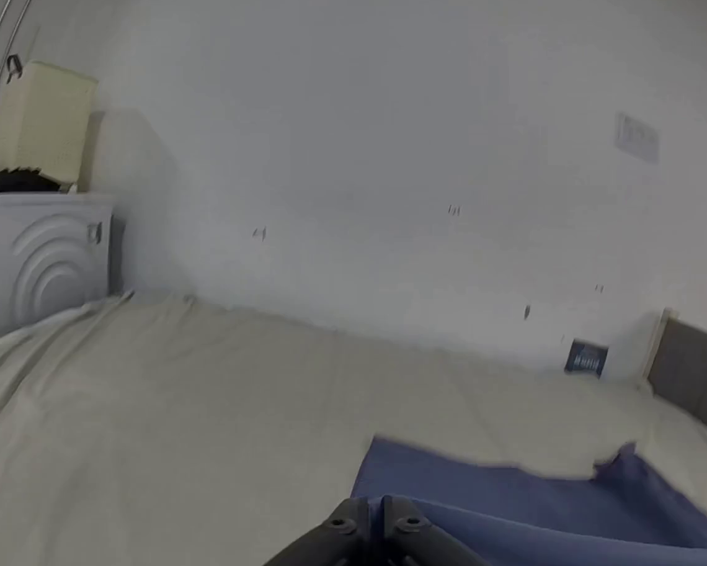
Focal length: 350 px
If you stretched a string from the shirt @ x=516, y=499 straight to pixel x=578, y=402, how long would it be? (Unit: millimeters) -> 554
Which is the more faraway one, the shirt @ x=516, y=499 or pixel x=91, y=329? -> pixel x=91, y=329
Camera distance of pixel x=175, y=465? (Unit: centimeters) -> 36.0
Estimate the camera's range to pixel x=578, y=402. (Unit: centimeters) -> 78.8
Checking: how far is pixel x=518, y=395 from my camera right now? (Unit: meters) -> 0.785
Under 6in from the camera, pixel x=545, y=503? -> No
